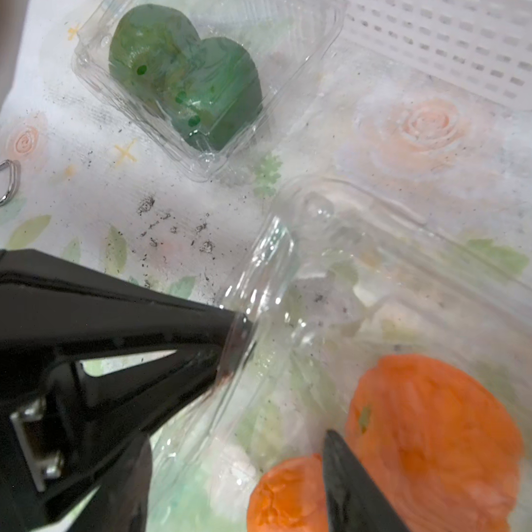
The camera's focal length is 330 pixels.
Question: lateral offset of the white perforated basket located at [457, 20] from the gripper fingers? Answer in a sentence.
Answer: The off-center distance of the white perforated basket located at [457, 20] from the gripper centerline is 11.1 centimeters right.

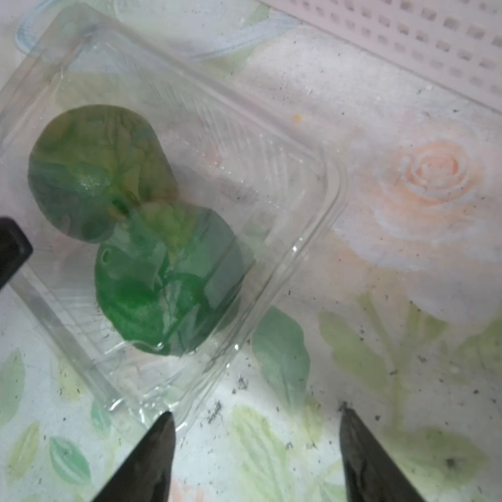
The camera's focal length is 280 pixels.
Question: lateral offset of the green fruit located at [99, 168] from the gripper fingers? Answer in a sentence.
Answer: The off-center distance of the green fruit located at [99, 168] from the gripper centerline is 7.9 centimeters left.

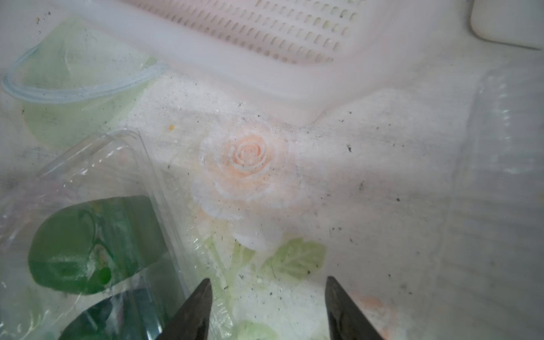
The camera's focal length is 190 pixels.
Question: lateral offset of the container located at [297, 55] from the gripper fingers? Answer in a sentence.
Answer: The off-center distance of the container located at [297, 55] from the gripper centerline is 2.8 centimeters right.

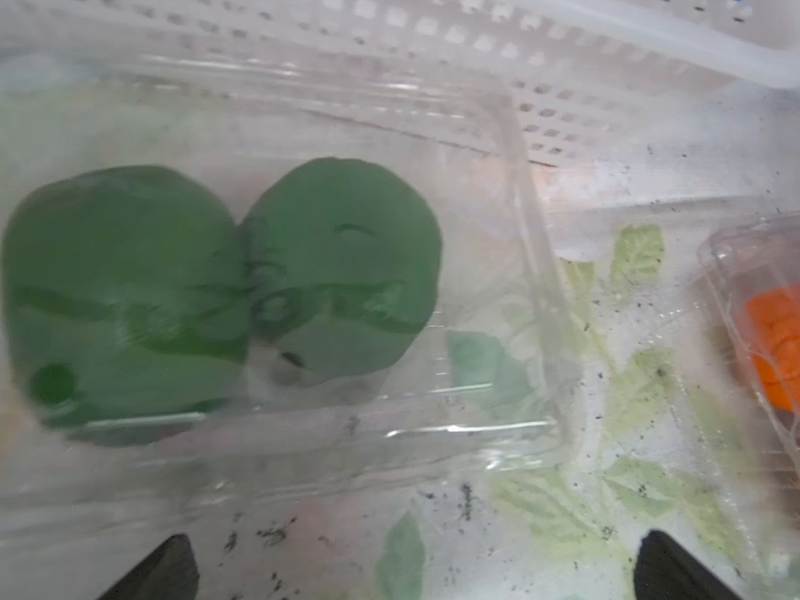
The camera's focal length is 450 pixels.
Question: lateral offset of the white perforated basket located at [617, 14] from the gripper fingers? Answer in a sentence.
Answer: The off-center distance of the white perforated basket located at [617, 14] from the gripper centerline is 5.6 centimeters right.

